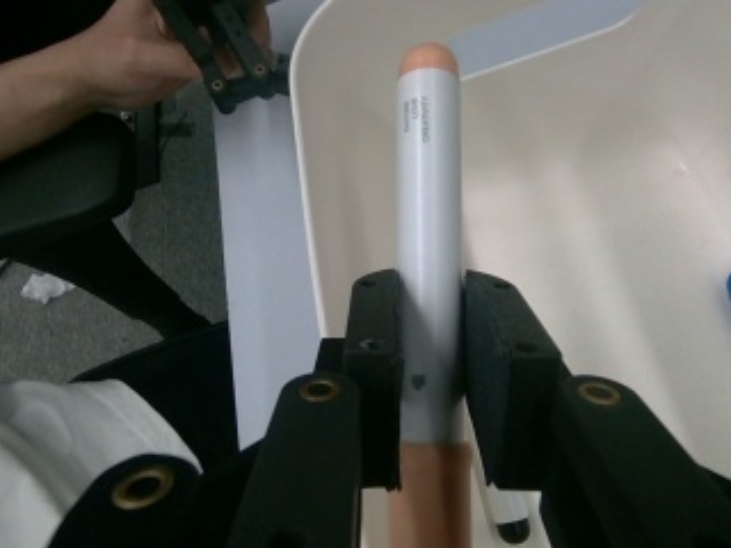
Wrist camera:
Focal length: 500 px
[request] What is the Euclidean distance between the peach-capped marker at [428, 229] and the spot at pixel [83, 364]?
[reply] about 125.5 cm
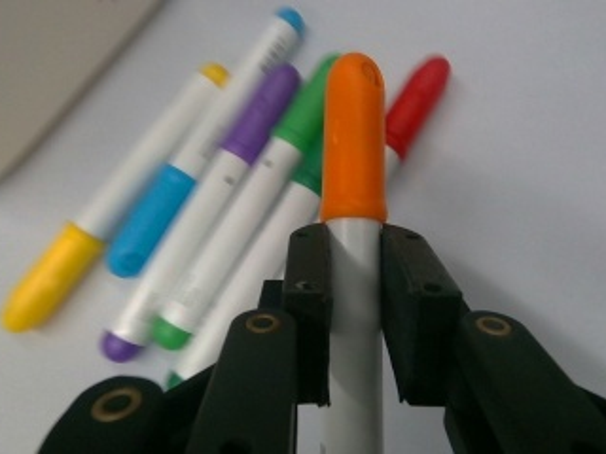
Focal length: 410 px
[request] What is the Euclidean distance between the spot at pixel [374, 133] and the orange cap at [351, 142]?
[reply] about 0.8 cm
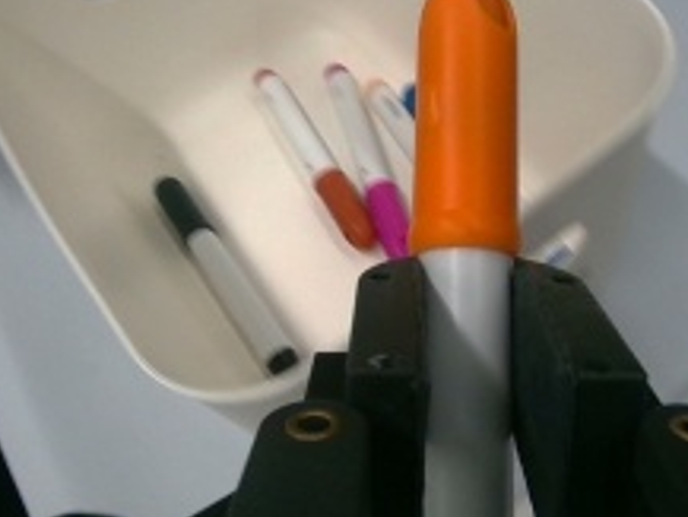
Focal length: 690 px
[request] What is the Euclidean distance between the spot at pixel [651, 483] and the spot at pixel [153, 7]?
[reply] about 35.3 cm
